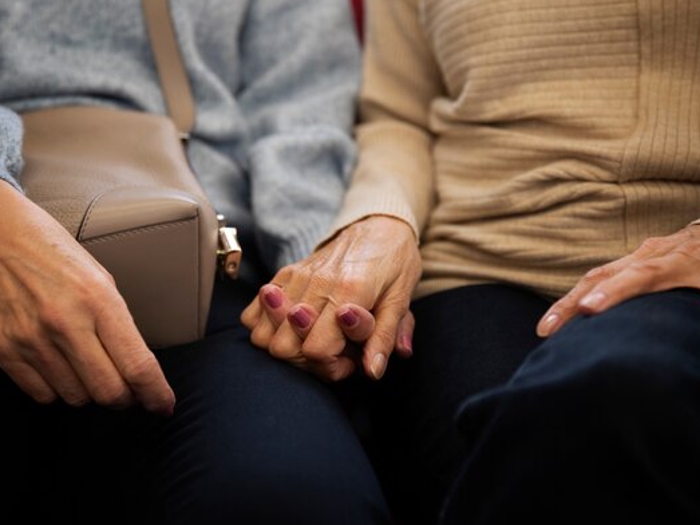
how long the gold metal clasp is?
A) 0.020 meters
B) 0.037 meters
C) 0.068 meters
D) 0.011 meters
B
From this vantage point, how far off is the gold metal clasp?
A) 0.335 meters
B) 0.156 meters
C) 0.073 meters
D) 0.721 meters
D
